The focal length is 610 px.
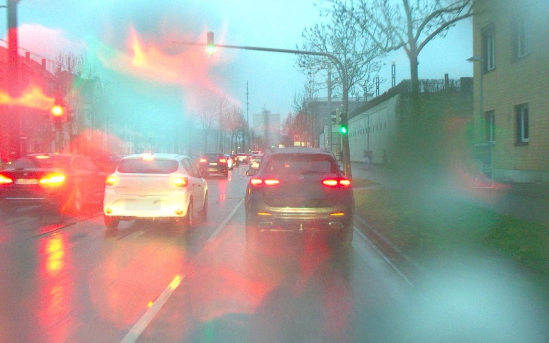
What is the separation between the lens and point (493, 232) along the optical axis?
33.1 ft

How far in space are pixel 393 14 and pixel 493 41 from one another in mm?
13574

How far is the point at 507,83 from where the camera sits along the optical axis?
83.9ft

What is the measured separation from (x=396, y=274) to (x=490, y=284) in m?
2.77

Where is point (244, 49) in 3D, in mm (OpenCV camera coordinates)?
(-1215, -4699, 24829)

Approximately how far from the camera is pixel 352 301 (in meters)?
9.44

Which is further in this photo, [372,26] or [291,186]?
[372,26]

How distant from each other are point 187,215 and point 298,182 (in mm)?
3225

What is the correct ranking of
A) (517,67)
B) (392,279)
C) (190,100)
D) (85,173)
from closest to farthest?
(392,279), (85,173), (517,67), (190,100)

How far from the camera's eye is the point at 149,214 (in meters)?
11.8

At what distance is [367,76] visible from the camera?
26869 millimetres

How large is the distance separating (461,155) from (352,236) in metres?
40.8

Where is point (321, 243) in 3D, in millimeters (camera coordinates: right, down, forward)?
(736, 1067, 9544)

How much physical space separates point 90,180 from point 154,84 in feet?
135

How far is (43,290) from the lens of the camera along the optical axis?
718cm

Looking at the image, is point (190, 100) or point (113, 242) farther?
point (190, 100)

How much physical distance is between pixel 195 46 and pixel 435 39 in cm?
1114

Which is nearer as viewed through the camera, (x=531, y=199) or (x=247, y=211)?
(x=247, y=211)

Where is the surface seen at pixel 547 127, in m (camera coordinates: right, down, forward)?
(9.91, -1.52, 21.80)

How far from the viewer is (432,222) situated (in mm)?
11952

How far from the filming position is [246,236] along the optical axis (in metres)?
9.47

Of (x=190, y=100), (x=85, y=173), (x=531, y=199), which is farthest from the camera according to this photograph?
(x=190, y=100)

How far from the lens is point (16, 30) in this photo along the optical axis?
63.7ft
